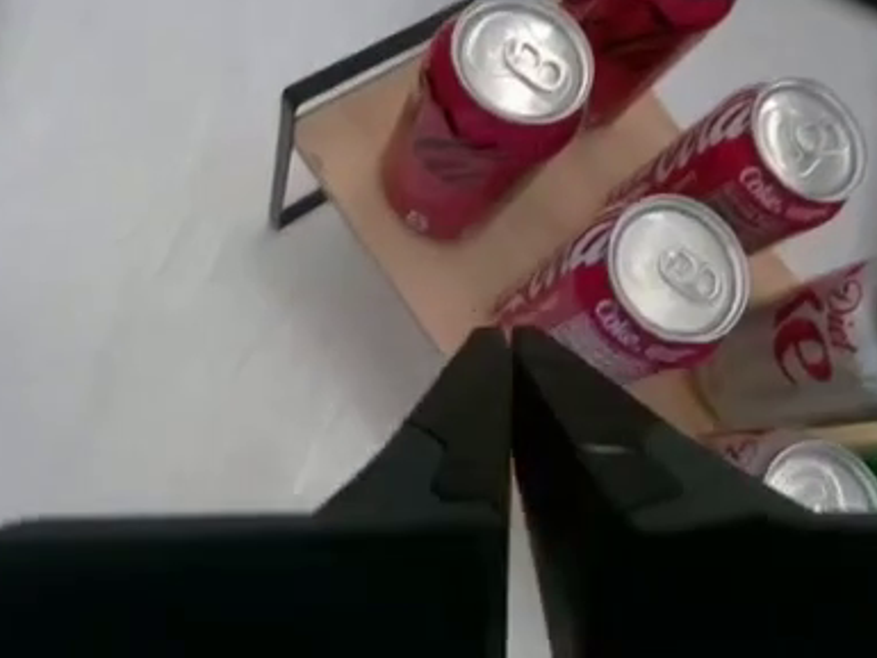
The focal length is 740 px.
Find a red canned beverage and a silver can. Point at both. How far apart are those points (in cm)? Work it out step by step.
Red canned beverage: at (493, 108), depth ≈ 26.2 cm
Silver can: at (873, 347), depth ≈ 27.7 cm
Difference across the image ≈ 17.0 cm
Depth difference = 27.7 - 26.2 = 1.5 cm
Total distance = √(difference across the image² + depth difference²) = √(17.0² + 1.5²) = 17.1 cm
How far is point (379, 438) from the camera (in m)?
0.48
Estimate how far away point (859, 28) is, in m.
0.72
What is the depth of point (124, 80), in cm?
51.8
